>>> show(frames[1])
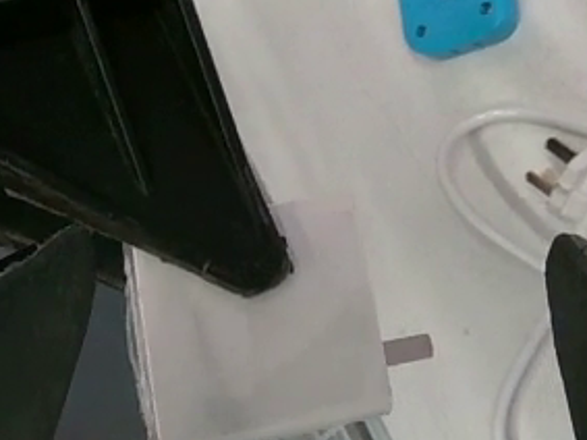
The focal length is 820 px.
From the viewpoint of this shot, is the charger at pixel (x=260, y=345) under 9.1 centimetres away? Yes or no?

No

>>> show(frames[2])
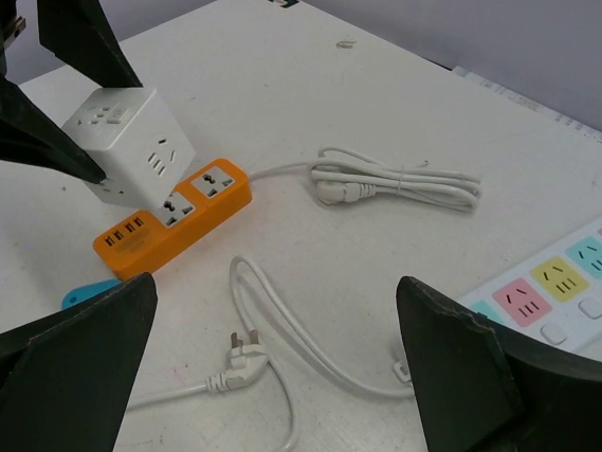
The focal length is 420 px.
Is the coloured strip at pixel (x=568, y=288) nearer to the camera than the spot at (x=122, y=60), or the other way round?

The spot at (x=122, y=60)

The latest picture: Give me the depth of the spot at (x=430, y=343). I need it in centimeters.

11.6 centimetres

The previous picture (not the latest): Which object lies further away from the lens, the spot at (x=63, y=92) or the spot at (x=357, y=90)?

The spot at (x=357, y=90)

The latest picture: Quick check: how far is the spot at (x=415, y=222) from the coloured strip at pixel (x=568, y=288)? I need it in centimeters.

14.3 centimetres

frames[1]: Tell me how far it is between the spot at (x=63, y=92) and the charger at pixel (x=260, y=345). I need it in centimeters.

7.3 centimetres

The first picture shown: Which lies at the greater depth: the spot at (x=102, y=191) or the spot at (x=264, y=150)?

The spot at (x=264, y=150)

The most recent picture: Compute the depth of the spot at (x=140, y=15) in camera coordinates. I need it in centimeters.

70.6 centimetres

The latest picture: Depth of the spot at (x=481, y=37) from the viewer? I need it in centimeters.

55.8 centimetres

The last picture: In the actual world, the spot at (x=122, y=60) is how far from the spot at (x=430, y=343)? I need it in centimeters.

25.5 centimetres

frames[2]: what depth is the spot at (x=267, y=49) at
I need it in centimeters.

63.2 centimetres

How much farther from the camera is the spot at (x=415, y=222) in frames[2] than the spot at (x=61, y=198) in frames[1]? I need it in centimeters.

23.9 centimetres

